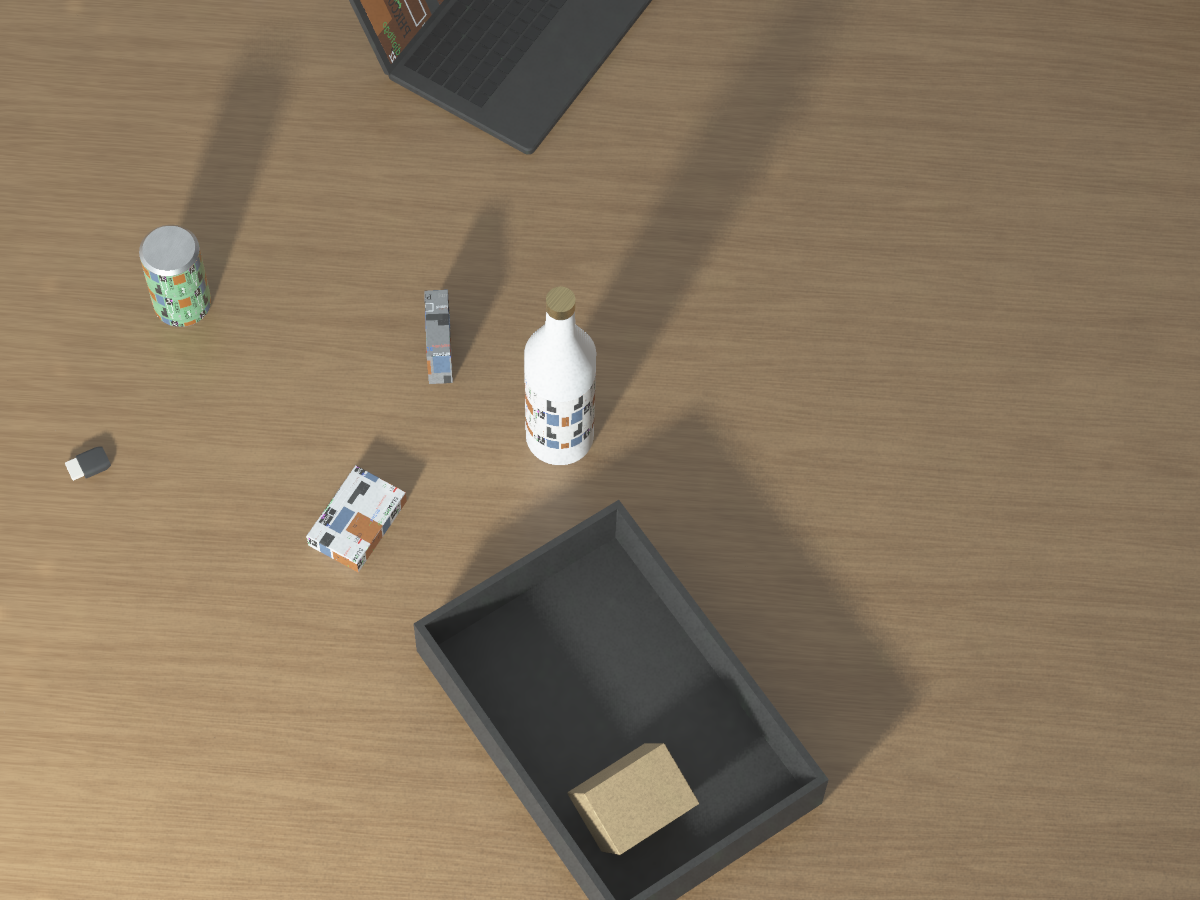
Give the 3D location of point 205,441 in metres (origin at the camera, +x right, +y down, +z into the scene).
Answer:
(-0.439, -0.009, 2.919)

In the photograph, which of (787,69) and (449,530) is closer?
(449,530)

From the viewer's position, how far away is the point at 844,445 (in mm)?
2930

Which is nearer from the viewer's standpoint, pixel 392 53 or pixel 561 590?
pixel 561 590

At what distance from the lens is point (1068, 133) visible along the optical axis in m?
3.12

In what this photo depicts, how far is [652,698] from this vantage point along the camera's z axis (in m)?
2.79

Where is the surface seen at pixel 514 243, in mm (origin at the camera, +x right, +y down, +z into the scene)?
(-99, -239, 3041)

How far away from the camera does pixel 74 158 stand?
10.119ft

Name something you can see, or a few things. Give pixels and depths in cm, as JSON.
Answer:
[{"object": "can", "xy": [175, 275], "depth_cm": 287.9}]

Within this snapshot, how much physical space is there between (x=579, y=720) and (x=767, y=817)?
9.51 inches

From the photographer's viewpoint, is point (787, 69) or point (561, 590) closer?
point (561, 590)

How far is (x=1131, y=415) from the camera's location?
295.3 cm

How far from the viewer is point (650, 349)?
2.98m

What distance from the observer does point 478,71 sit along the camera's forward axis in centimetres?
313.4

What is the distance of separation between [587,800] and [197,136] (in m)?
0.98

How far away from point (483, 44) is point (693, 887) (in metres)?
1.07

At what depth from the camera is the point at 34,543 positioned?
285.9 cm

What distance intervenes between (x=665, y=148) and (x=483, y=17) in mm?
282
